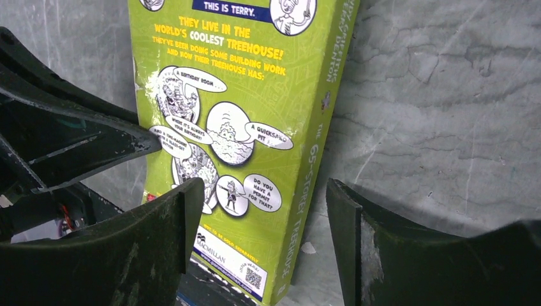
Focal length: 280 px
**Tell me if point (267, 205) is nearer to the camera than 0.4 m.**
yes

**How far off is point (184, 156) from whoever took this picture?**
The depth is 18.9 cm.

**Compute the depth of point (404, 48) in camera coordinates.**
About 12.2 cm.

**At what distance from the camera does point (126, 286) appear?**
Somewhere near 7.3 cm.

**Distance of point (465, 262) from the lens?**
4.5 cm from the camera.

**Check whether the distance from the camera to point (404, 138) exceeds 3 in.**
yes

